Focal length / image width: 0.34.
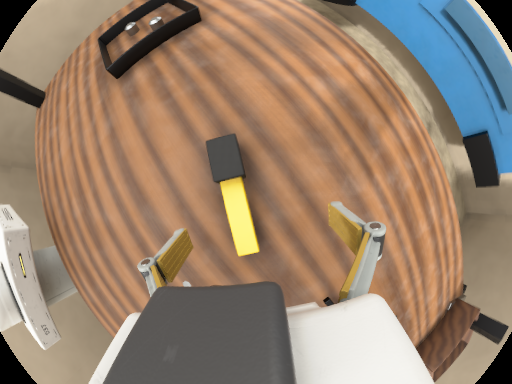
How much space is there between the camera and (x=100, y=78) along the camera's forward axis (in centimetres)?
22.7

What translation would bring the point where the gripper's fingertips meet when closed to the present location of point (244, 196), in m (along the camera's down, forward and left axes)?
(-0.030, 0.029, 0.014)

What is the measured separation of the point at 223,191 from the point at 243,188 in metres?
0.023

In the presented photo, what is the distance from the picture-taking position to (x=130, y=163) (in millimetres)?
223

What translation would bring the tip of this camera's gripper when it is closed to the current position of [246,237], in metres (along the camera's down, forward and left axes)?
(0.017, 0.028, 0.012)

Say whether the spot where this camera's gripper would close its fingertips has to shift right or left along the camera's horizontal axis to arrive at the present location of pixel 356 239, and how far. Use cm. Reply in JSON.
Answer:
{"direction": "right", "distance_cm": 7.0}

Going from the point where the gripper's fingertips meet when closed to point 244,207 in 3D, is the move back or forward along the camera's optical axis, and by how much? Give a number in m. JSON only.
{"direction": "forward", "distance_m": 0.029}

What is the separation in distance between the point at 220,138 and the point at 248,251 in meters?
0.134

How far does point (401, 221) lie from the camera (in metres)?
0.226

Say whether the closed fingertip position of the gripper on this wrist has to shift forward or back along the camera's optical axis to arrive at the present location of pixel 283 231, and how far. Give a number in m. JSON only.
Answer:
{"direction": "forward", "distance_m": 0.055}

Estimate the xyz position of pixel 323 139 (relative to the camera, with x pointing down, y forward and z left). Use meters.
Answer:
(-0.074, 0.228, -0.095)

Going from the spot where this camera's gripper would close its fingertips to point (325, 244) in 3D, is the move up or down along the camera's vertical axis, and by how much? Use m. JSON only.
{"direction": "down", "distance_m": 0.038}

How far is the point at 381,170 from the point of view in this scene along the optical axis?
8.98 inches

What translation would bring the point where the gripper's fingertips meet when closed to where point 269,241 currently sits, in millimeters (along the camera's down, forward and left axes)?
(29, 54, -16)

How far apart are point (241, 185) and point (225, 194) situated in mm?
21

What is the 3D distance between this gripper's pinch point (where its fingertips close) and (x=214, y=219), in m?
0.077

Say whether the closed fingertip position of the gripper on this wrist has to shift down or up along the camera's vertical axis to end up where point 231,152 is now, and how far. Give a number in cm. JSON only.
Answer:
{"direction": "up", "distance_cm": 7.9}

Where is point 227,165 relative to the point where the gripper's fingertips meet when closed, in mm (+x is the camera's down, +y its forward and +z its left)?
(-64, 20, 32)

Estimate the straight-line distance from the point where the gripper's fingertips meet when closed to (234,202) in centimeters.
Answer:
4.5

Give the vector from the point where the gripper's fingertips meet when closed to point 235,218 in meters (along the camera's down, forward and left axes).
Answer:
(-0.005, 0.028, 0.024)
